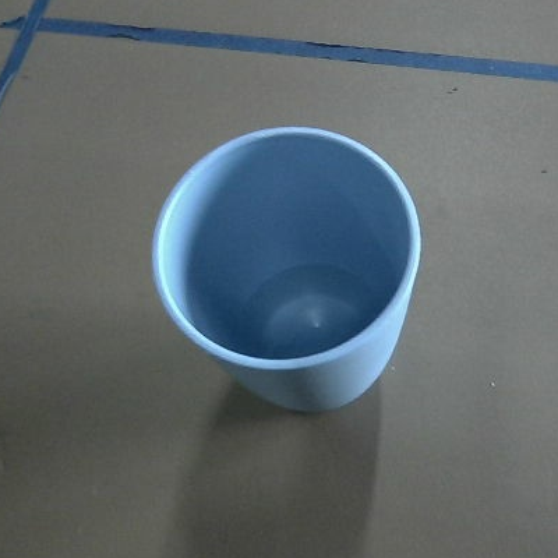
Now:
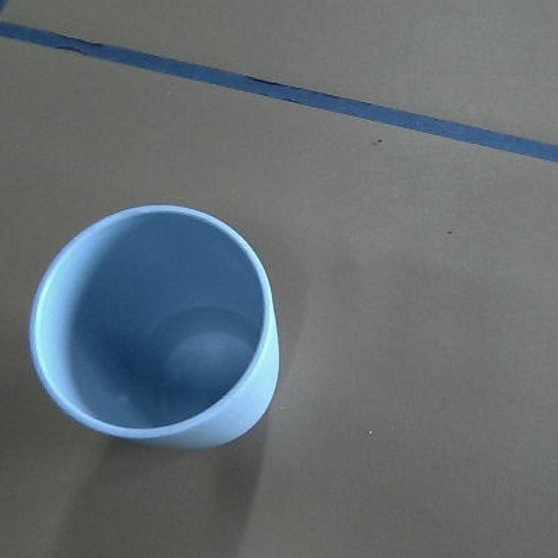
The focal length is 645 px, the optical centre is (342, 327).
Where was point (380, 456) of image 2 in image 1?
[507, 408]
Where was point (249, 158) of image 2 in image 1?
[320, 120]
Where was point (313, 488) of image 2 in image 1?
[439, 450]
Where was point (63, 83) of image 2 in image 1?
[118, 68]
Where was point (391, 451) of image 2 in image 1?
[518, 401]
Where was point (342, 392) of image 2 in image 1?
[455, 346]
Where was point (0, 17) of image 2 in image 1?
[46, 14]
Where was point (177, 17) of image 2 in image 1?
out of view
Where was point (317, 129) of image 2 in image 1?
[387, 84]
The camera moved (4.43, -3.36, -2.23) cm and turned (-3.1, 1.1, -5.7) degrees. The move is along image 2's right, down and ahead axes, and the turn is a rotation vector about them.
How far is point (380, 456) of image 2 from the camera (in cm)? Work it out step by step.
In image 1: (507, 408)
Lens distortion: small
Corrected for the turn = (507, 408) rotated by (3.1, -1.1, 5.7) degrees = (486, 388)
Parallax in x = 486 − 380 = 106 px
Pixels from centre = 486 − 342 = 144 px
Depth = (focal length × move right − pixels from centre × move ahead) / parallax = (645 × 4.43 − 144 × (-2.23)) / 106 = (2857.35 − (-321.12)) / 106 = 3178.47 / 106 = 30.0 cm
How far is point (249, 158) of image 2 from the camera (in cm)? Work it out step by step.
In image 1: (320, 120)
Lens distortion: small
Corrected for the turn = (320, 120) rotated by (3.1, -1.1, 5.7) degrees = (330, 79)
Parallax in x = 330 − 249 = 81 px
Pixels from centre = 330 − 342 = -12 px
Depth = (focal length × move right − pixels from centre × move ahead) / parallax = (645 × 4.43 − (-12) × (-2.23)) / 81 = (2857.35 − 26.76) / 81 = 2830.59 / 81 = 34.9 cm
